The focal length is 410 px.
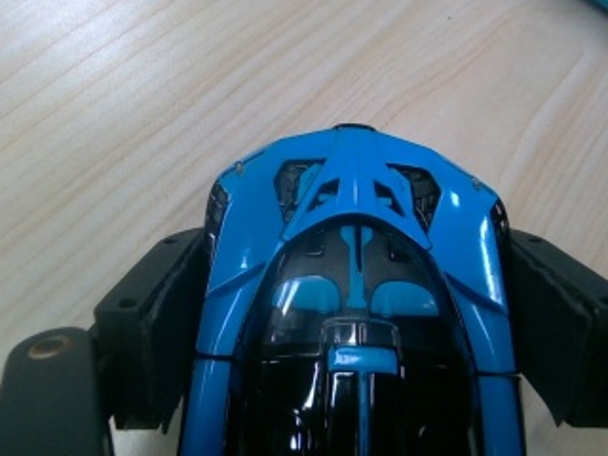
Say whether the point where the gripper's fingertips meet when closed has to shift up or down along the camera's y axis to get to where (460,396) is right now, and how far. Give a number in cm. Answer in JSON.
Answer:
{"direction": "down", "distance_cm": 2.0}

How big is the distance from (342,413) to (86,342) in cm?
4.0

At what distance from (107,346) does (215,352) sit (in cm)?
1.7

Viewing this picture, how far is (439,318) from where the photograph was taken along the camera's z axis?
70mm

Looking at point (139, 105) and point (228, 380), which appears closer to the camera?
point (228, 380)

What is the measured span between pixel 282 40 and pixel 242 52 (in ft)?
0.05

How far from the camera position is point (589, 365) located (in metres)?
0.06

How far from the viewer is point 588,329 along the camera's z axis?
0.197ft

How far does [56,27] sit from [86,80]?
28 mm

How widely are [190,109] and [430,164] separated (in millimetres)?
82

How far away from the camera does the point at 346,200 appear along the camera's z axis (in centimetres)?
7.4

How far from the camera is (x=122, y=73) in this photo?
0.14 metres

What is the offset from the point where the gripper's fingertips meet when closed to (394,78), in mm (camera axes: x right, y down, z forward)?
(19, -58, 24)

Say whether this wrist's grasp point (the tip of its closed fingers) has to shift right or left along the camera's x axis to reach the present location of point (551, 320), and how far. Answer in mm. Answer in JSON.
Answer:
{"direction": "right", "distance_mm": 31}

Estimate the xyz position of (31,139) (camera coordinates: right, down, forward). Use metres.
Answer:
(-0.082, -0.027, 0.125)

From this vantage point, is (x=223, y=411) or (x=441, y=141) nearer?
(x=223, y=411)

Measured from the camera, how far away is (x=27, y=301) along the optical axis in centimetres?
10.6

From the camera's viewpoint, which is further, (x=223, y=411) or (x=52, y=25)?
(x=52, y=25)

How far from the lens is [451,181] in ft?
0.26

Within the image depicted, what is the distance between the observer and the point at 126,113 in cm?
12.9

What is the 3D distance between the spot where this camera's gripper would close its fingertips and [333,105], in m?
0.05

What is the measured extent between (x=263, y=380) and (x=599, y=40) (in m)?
0.17

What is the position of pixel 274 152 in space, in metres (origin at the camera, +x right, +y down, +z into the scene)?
(-0.006, -0.015, 0.083)

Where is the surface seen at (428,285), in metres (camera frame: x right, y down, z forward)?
(0.022, 0.010, 0.072)

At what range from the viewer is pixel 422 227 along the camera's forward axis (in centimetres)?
7.6
